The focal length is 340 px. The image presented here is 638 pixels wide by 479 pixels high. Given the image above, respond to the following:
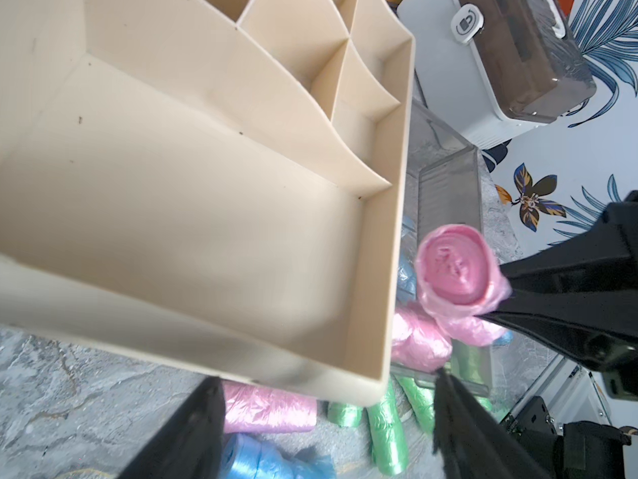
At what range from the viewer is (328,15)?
152mm

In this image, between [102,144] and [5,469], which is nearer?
[102,144]

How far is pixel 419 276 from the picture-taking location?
16.4 centimetres

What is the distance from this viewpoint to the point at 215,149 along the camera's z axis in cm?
14.5

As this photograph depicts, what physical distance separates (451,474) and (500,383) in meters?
0.55

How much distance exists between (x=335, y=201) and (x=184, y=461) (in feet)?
0.40

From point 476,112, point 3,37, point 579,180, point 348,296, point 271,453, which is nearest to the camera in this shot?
point 3,37

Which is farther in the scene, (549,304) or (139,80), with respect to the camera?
(549,304)

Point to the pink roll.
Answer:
(455, 274)

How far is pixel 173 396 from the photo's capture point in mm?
325

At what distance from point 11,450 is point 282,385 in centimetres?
27.4

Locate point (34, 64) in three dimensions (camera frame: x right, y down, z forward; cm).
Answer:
(-8.3, -4.8, 9.9)

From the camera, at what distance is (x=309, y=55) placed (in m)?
0.17

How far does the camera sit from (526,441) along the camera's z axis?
509 millimetres

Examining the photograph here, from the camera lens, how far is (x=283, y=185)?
0.16 meters

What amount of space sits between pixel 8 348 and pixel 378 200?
29.9cm

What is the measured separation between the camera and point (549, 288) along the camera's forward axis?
18.4 centimetres

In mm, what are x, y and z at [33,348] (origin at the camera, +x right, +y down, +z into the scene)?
(-221, 77, 282)
